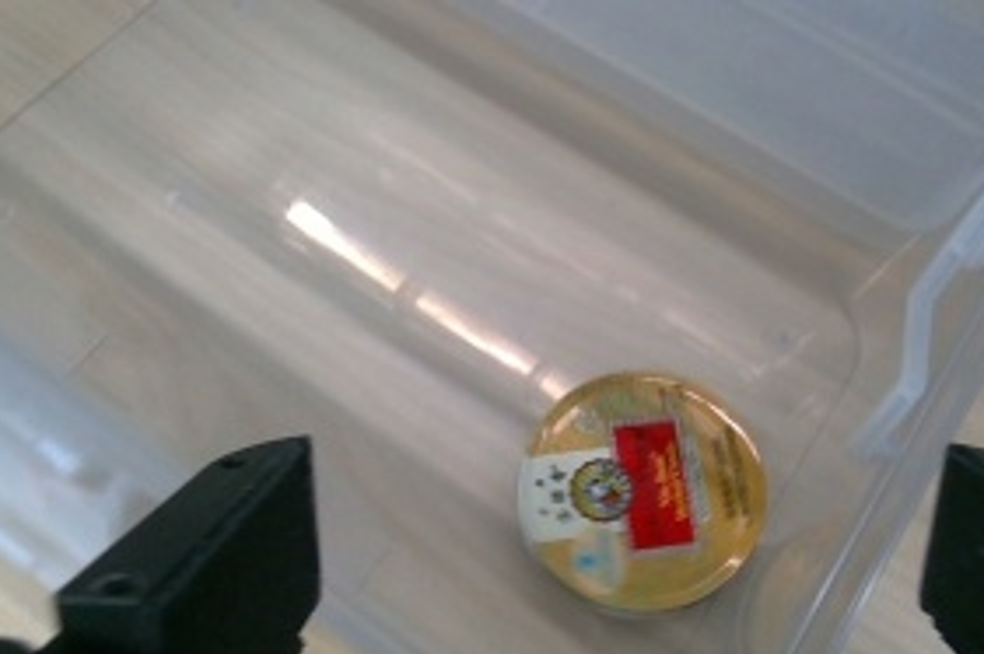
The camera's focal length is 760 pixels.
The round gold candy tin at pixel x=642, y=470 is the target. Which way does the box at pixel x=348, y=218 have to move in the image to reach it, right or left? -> right
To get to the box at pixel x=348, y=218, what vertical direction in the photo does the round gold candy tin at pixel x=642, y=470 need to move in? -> up
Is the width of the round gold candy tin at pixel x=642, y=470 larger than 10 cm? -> no
